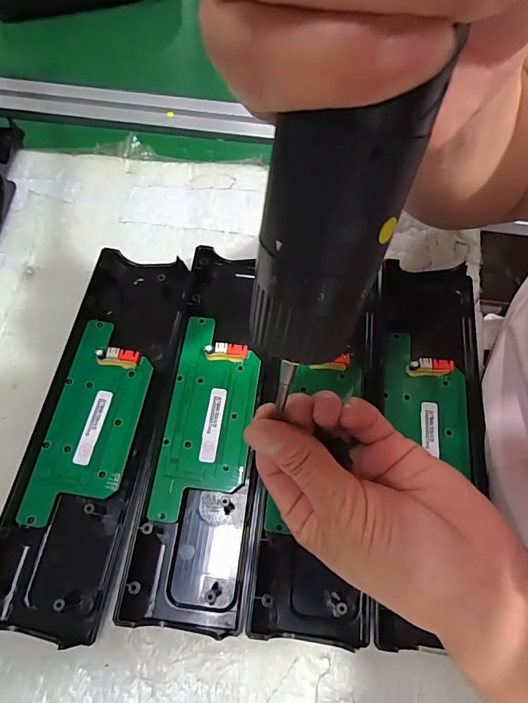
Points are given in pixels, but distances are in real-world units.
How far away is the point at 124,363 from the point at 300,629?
0.20 meters

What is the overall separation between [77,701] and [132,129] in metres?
0.44

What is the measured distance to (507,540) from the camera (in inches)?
6.02

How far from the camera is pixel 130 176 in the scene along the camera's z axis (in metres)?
0.37

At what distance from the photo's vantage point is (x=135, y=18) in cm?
48.5

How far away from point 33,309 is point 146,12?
1.235 ft

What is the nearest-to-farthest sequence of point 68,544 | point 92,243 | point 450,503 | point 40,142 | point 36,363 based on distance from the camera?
1. point 450,503
2. point 68,544
3. point 36,363
4. point 92,243
5. point 40,142

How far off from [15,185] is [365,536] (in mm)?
381

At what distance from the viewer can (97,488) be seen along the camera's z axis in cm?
24.3

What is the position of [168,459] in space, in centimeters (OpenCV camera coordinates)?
(-6.0, 6.9, 25.1)

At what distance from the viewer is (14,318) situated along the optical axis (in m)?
0.31

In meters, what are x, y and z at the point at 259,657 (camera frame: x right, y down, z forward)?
(-0.003, 0.171, 0.210)

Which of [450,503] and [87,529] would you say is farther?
[87,529]

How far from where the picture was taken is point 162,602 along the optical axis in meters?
0.22

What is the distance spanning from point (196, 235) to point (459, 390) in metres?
0.23

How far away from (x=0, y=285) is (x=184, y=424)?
186mm

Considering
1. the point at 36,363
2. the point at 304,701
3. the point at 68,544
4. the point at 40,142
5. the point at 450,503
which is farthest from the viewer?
the point at 40,142

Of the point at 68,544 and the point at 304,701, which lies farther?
the point at 68,544

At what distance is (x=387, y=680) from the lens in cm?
20.5

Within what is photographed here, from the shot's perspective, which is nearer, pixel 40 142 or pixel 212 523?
pixel 212 523

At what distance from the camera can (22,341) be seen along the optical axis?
299 millimetres

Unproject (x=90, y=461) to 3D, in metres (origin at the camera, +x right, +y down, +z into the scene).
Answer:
(-0.108, 0.070, 0.250)

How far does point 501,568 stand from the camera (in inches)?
5.71
